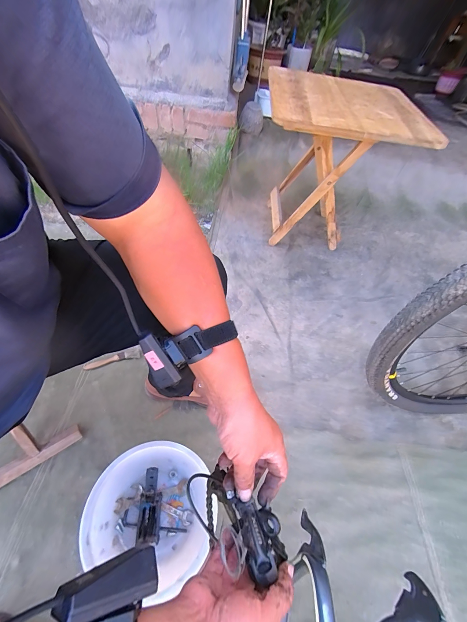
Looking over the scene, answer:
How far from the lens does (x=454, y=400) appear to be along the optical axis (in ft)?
2.29

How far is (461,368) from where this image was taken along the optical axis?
2.047ft

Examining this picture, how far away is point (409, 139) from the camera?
0.67m

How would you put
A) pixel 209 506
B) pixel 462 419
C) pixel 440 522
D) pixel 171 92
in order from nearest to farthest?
pixel 209 506, pixel 440 522, pixel 462 419, pixel 171 92

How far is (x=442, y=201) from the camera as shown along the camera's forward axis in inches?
49.01

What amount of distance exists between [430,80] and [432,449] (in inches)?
98.90

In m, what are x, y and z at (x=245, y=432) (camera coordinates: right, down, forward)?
(0.012, 0.130, 0.276)

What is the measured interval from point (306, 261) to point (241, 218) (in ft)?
1.41

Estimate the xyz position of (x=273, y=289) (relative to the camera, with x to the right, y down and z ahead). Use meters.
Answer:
(0.155, -0.083, 0.995)

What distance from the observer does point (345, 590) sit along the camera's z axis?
1.717 ft

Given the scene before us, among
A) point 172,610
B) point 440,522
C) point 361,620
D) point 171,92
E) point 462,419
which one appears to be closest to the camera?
point 172,610

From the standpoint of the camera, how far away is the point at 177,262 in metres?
0.26

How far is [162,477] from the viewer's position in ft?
1.97

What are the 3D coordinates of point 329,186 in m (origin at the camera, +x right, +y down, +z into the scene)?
(0.331, -0.429, 0.887)

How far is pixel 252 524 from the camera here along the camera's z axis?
0.29 metres

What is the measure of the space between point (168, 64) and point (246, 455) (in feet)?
5.79

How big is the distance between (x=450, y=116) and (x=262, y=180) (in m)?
1.29

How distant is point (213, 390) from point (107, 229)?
0.660ft

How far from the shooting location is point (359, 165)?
1.31 metres

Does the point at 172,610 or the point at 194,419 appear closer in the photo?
the point at 172,610

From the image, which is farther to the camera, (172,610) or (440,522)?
(440,522)

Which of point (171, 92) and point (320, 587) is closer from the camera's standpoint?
point (320, 587)

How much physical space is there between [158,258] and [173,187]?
2.70 inches
